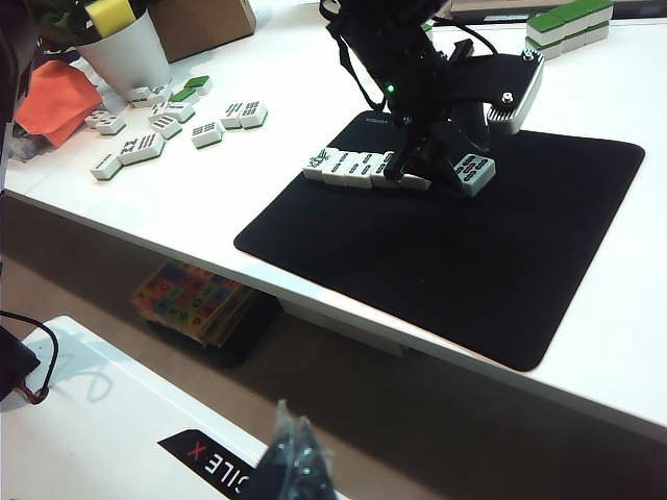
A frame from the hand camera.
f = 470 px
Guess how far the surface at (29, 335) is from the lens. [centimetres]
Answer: Roughly 54.5 cm from the viewpoint.
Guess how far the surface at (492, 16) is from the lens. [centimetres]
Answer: Roughly 78.2 cm from the viewpoint.
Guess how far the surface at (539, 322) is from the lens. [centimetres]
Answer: Roughly 38.3 cm from the viewpoint.
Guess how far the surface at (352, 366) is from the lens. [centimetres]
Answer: Roughly 128.6 cm from the viewpoint.
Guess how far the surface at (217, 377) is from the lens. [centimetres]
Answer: Roughly 138.6 cm from the viewpoint.
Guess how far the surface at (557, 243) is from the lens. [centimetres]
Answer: Roughly 43.0 cm from the viewpoint.
